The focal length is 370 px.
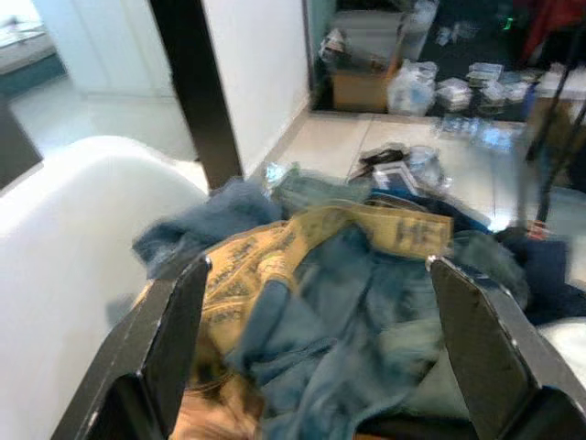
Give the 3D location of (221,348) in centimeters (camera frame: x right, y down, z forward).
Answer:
(-5.2, 9.0, 25.9)

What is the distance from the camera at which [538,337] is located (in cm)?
7.4

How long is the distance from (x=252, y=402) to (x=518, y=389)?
0.22m

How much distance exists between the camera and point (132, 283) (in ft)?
1.10

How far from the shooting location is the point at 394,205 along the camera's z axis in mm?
331

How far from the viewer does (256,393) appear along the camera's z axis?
0.848 feet

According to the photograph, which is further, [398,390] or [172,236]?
[172,236]

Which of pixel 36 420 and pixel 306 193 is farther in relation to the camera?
pixel 306 193

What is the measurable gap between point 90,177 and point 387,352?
0.961ft

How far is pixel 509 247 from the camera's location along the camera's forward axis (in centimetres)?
29.7

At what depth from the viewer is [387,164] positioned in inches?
56.97

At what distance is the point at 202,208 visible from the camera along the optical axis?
1.080ft

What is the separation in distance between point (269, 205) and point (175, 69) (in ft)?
3.17

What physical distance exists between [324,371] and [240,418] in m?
0.07

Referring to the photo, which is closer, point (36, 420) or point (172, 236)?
point (36, 420)

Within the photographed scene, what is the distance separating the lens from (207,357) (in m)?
0.28

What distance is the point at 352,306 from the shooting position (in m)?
0.31

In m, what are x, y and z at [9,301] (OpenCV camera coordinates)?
(-0.199, 0.057, 0.257)

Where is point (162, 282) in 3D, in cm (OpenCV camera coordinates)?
(-3.1, 1.5, 8.7)

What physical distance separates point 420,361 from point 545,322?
101mm

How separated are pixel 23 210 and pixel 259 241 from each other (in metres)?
0.19
